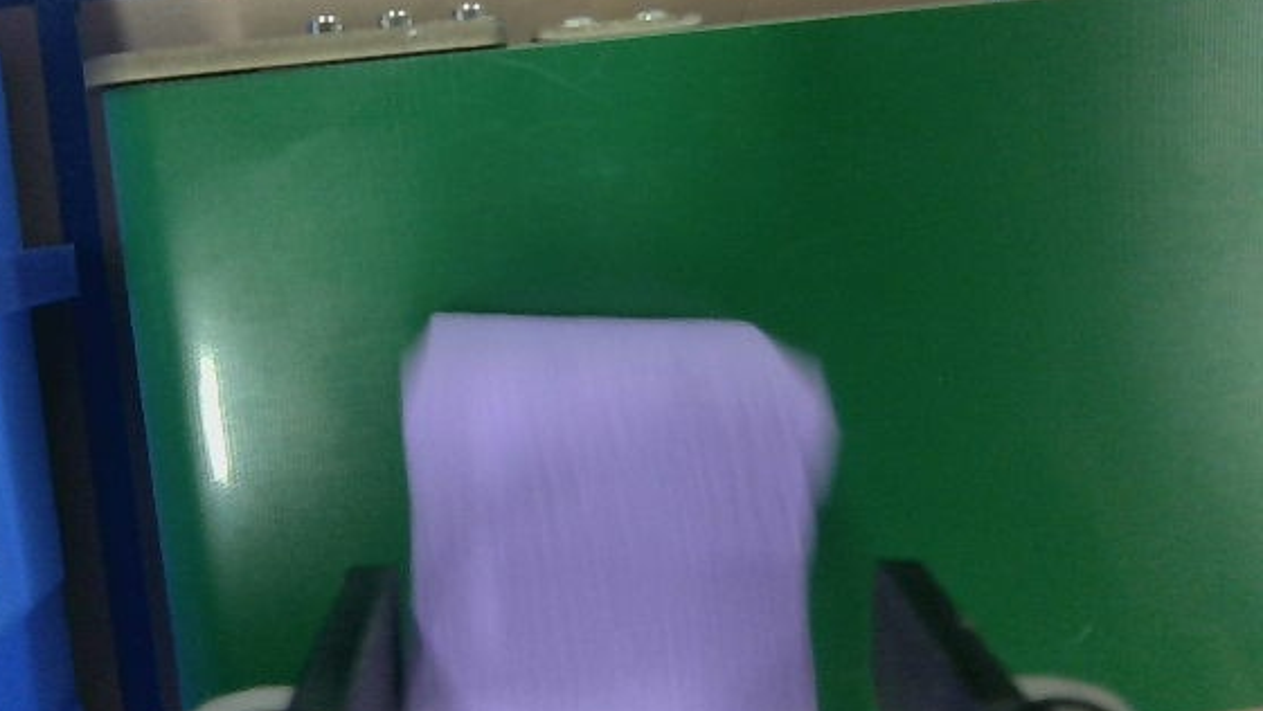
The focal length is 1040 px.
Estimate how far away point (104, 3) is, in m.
0.260
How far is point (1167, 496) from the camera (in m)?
0.203
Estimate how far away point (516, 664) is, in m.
0.163
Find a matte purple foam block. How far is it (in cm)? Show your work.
Location: (620, 473)
Endpoints: (412, 543), (808, 551)
Size in pixels = sqrt((808 - 412)**2 + (551 - 543)**2) = 396 px
Real size ~ 6.6 cm
Depth = focal length * real size / size in pixels = 1040 * 6.6 / 396 = 17.3 cm
